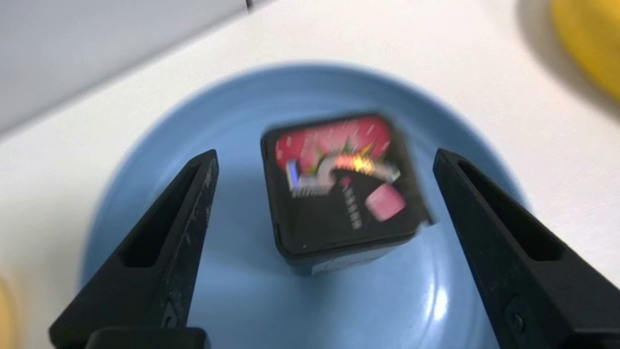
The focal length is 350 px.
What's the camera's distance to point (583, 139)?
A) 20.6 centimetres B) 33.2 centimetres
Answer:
A) 20.6 centimetres
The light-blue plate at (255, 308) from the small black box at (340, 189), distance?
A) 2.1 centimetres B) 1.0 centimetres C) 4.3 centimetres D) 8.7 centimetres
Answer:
D) 8.7 centimetres
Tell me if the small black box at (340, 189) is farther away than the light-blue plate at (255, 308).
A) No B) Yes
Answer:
A) No
